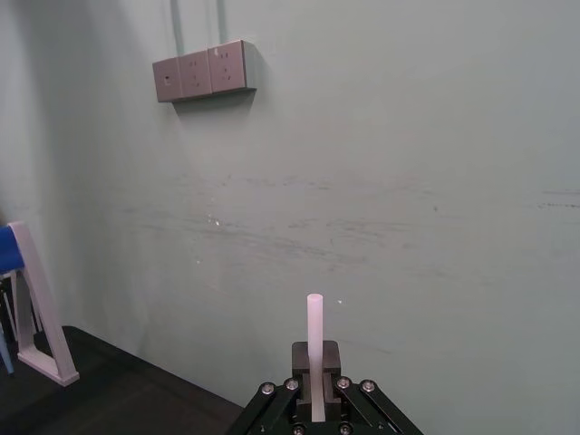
Can you see whether the point at (42, 38) or the point at (484, 190) is farther from the camera?
point at (42, 38)
Measure how far the point at (42, 38) and the point at (282, 190) are from each other. Answer in cm. Number only.
96.4
What's the distance from my viewpoint to the point at (556, 172), in cm? Number only.
49.0
